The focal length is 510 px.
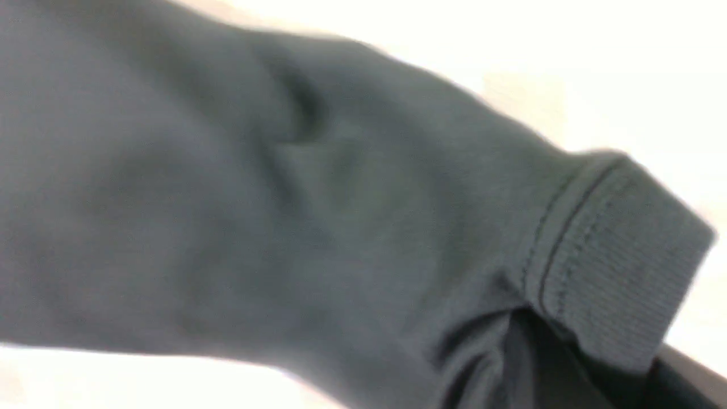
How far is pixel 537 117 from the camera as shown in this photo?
218mm

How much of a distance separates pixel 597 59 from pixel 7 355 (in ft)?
1.05

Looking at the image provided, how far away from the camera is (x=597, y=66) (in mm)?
211

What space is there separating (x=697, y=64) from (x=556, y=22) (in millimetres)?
59

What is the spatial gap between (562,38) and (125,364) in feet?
0.85

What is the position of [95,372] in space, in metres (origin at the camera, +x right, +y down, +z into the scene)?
(-0.146, 0.083, 0.271)

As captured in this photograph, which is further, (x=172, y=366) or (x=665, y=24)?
(x=172, y=366)

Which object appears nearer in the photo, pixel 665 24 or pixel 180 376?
pixel 665 24

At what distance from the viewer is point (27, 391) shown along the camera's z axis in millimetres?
278

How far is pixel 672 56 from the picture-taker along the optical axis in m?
0.21

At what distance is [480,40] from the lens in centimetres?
21.2

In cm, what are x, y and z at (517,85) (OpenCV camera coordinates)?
(6.0, -5.4, 21.6)

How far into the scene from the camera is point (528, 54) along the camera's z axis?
21.2 centimetres

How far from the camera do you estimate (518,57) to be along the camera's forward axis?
0.21 m

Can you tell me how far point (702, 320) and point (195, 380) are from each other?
246 millimetres

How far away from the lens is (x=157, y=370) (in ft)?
0.88

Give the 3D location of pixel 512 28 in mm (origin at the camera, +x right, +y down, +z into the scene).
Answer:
(56, -75, 210)

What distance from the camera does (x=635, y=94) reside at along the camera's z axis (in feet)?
0.70

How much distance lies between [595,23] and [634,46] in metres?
0.02
